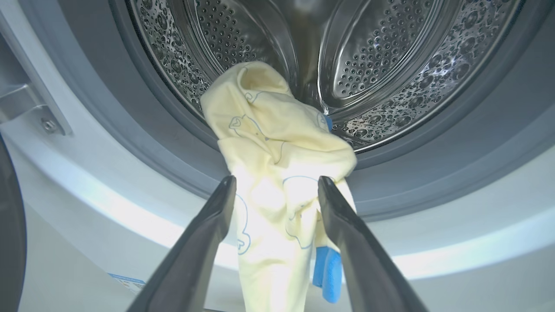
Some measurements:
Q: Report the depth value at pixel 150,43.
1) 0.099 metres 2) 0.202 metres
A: 2)
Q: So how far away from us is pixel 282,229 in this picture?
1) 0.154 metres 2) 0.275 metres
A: 1)
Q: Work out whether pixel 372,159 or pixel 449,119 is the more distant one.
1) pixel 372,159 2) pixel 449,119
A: 1)
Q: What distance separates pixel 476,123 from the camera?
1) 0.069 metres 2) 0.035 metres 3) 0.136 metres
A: 3)
